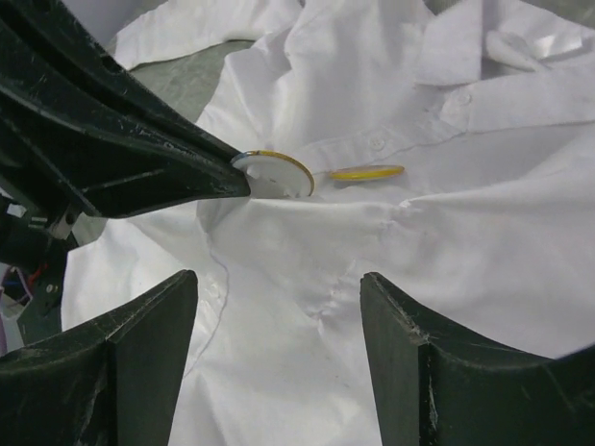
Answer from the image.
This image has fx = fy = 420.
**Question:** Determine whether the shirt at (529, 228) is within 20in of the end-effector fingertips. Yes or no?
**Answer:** Yes

